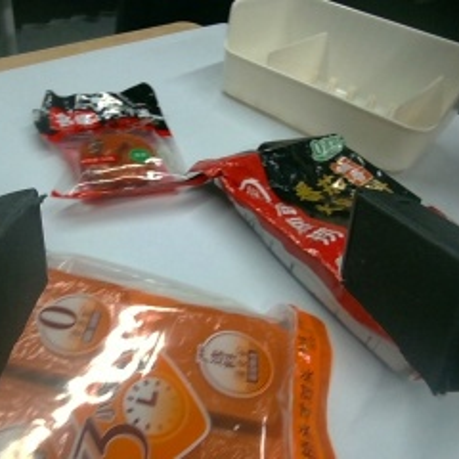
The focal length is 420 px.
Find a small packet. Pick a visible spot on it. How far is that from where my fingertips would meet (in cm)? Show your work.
Where the fingertips would meet: at (188, 211), depth ≈ 10.8 cm
Small packet: at (106, 129), depth ≈ 35.5 cm
Forward = object depth - fingertip depth = 35.5 - 10.8 = 24.7 cm
Right of the fingertips ≈ -6.0 cm
Down from the fingertips ≈ -8.2 cm
Distance = sqrt(forward^2 + right^2 + down^2) = sqrt(24.7^2 + (-6.0)^2 + (-8.2)^2) = 26.7 cm
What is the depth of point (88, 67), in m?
0.475
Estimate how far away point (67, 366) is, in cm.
18.5
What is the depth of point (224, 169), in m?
0.304
